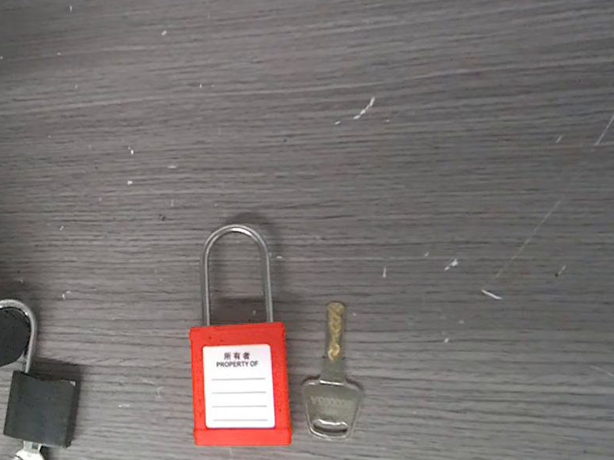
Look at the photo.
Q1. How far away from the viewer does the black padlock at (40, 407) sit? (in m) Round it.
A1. about 0.21 meters

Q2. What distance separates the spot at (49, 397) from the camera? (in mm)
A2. about 211 millimeters

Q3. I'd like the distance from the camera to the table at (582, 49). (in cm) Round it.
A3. about 26 centimeters

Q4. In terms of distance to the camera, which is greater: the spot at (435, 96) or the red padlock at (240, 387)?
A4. the spot at (435, 96)

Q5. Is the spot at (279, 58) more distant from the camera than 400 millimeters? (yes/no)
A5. no

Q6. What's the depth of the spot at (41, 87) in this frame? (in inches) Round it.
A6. about 10 inches

